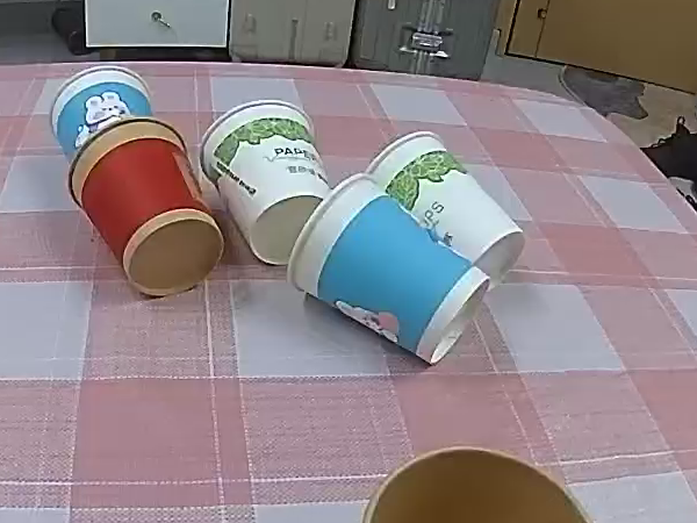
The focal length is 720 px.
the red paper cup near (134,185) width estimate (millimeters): 56
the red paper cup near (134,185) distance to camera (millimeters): 359
